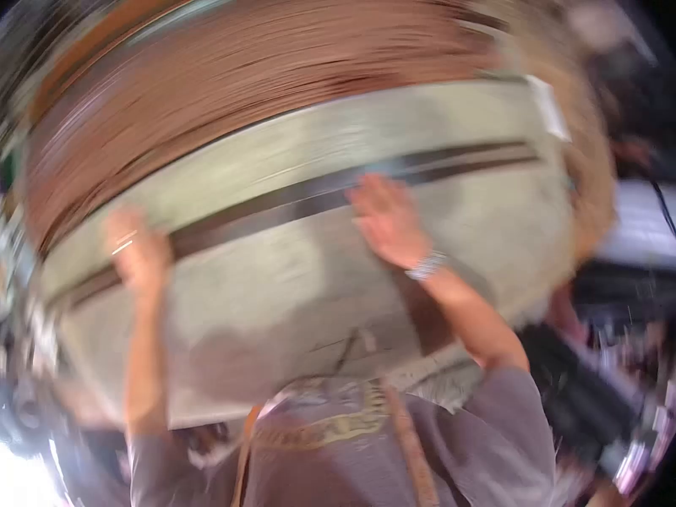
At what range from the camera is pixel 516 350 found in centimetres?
29.6

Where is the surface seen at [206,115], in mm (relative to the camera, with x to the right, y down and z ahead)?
(-223, -246, 367)

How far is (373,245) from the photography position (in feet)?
1.466

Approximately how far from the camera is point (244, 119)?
0.396 m

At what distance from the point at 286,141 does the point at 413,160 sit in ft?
0.785

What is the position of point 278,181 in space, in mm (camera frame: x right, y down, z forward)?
(-103, -129, 439)

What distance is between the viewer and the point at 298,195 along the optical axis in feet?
1.495

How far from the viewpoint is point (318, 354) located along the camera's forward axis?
49.6 centimetres

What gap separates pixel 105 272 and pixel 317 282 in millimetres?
440

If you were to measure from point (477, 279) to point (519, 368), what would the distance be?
0.824ft

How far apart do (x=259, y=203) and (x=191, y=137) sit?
7.17 inches

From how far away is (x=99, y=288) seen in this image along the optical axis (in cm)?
36.1

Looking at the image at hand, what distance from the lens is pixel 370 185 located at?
440 mm

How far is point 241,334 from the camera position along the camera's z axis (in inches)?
18.24

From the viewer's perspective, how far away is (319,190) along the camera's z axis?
1.488 feet

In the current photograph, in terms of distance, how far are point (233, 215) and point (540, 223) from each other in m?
0.701

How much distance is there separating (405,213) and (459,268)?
0.540 ft

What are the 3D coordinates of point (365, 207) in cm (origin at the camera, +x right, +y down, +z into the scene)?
(4.7, -7.7, 43.3)
